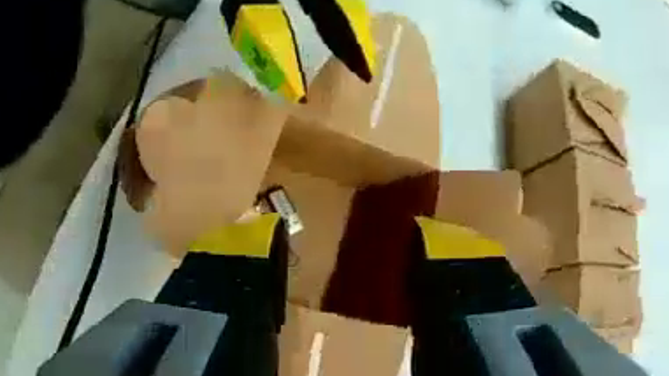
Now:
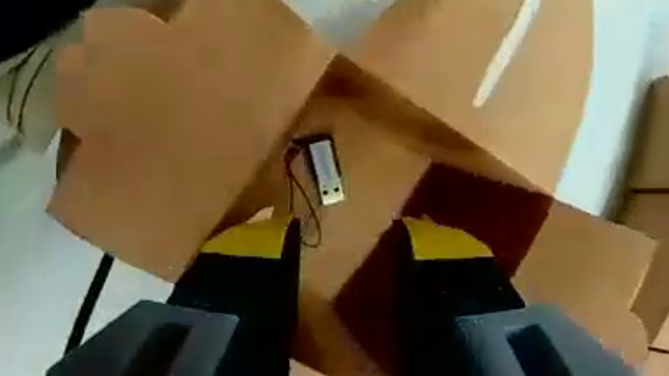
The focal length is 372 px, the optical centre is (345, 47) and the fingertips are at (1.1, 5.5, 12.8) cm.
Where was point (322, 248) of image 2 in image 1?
[300, 270]
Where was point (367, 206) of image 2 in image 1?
[321, 233]
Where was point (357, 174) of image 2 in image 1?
[306, 207]
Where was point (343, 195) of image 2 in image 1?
[301, 226]
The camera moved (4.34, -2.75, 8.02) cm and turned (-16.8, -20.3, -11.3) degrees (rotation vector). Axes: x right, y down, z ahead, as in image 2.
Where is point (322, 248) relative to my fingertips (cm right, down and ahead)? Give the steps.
Match in image 1: (300, 270)
Lens distortion: noticeable, but triangulation still works here
With the camera's turn undone = (300, 270) rotated by (16.8, 20.3, 11.3) degrees = (403, 142)
Parallax in y = 142 - 248 = -106 px
Pixels from centre = 142 - 47 = 95 px
Depth = (focal length * move down - pixels from centre * move ahead) / parallax = (372 * (-2.75) - 95 * 8.02) / (-106) = (-1023 - 761.9) / (-106) = -1784.9 / (-106) = 16.8 cm
Right of the camera: about -1.2 cm
Down from the camera: about 10.2 cm
Offset = (right, down, depth) - fingertips = (-1.2, 10.2, 16.8) - (1.1, 5.5, 12.8) = (-2.3, 4.7, 4.0) cm
Between the fingers? no
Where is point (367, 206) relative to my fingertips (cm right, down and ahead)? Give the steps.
Match in image 1: (321, 233)
Lens distortion: too large to triangulate
Depth: about 18.2 cm
Right of the camera: about 1.2 cm
Down from the camera: about 8.3 cm
Offset = (right, down, depth) - fingertips = (1.2, 8.3, 18.2) - (1.1, 5.5, 12.8) = (0.1, 2.8, 5.4) cm
Between the fingers? no
